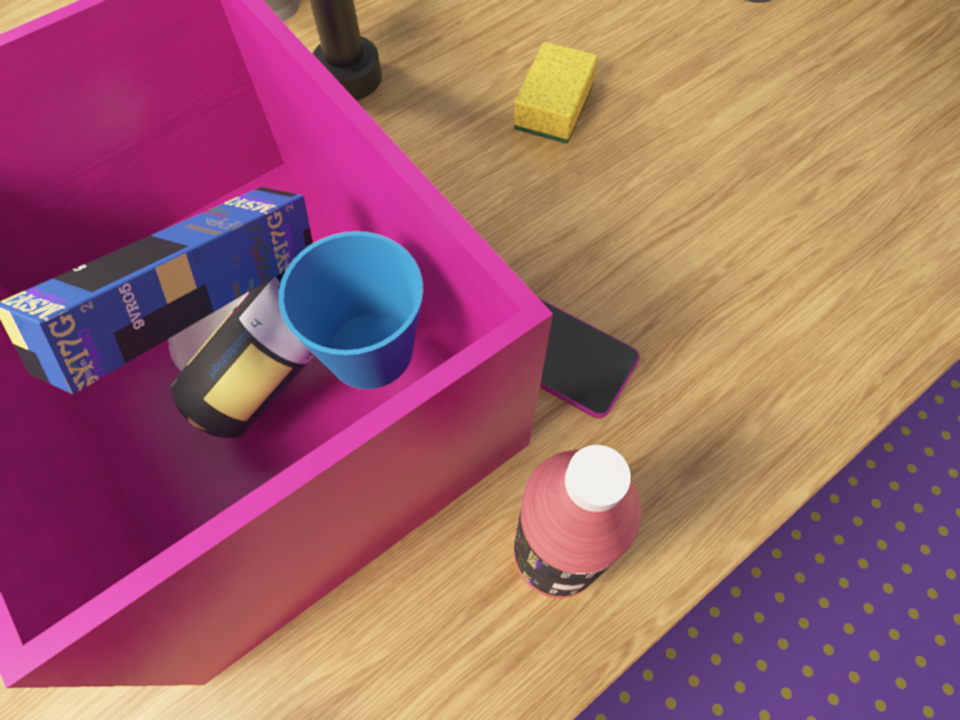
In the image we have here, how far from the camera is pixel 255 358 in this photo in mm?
477

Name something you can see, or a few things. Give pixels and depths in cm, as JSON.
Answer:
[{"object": "bottle", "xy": [575, 520], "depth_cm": 34.6}, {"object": "cup", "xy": [355, 306], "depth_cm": 48.5}]

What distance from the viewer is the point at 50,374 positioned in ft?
1.130

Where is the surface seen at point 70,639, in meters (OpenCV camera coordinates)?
(-0.178, 0.122, 0.290)

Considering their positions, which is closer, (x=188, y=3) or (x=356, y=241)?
(x=356, y=241)

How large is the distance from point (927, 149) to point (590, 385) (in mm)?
456

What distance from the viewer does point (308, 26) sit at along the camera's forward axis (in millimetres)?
782

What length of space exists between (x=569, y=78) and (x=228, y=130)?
1.117 feet

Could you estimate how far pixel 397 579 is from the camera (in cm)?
51.1

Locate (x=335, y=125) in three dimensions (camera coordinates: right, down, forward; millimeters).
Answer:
(-98, -160, 455)

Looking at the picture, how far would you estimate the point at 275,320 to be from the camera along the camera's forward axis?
0.470 meters

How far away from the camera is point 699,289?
620 mm

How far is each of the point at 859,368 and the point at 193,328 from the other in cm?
58.7

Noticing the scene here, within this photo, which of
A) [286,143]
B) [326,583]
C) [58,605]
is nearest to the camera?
[58,605]

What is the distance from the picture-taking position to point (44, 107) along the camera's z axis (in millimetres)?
501

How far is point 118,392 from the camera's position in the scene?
1.896 feet

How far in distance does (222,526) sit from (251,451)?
0.252 meters

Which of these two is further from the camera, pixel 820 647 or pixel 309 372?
pixel 820 647
